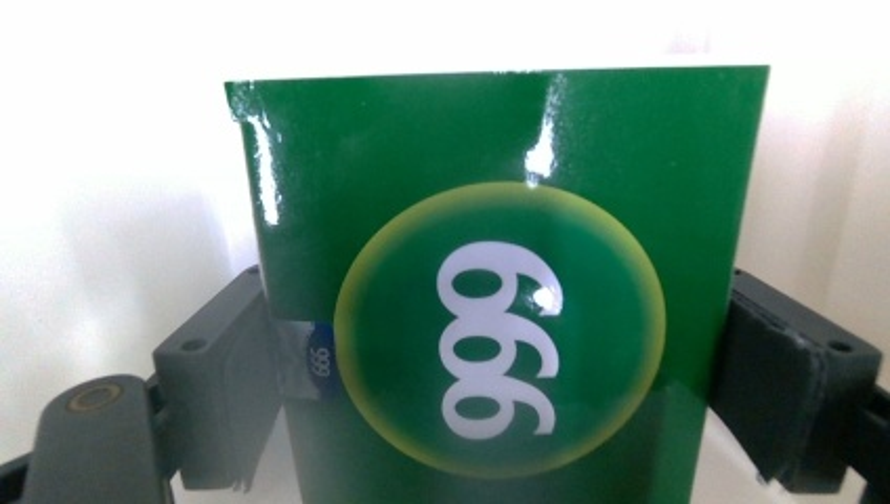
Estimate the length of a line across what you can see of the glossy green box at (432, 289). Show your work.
True size ≈ 7.6 cm
Endpoints: (267, 293), (727, 284)
Size in the image = sqrt((727 - 267)^2 + (293 - 284)^2) = 460 px
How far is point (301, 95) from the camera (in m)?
0.065
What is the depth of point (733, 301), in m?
0.077
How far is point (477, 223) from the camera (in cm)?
7.0
